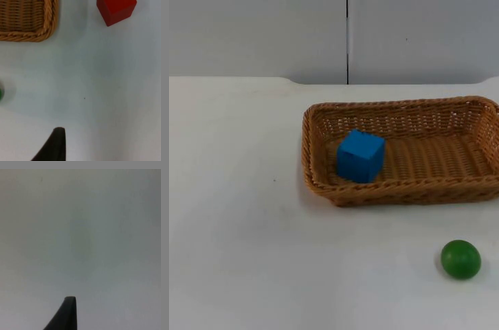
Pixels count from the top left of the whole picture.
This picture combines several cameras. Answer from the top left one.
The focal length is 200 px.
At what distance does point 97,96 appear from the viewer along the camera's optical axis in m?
0.35

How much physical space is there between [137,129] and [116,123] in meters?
0.03

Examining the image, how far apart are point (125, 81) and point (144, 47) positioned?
0.231 feet

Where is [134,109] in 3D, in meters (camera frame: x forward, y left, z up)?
(0.349, -0.092, -0.049)

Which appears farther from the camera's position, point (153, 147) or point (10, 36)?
point (153, 147)

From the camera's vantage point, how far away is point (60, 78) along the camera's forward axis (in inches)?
14.13

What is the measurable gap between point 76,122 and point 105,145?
61 mm

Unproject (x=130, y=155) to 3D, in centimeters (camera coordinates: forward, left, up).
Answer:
(33.4, -8.0, -12.3)

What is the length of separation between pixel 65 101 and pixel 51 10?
14.8 centimetres

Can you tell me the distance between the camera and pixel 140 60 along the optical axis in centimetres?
36.7

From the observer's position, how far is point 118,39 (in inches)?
14.73

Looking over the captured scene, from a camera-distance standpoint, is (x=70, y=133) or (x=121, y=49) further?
(x=121, y=49)

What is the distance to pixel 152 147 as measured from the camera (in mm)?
337

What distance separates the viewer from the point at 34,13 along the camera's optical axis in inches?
14.56

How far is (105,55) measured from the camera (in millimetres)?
368

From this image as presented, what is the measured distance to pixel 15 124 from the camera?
0.34 m

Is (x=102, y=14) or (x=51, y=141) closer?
(x=51, y=141)
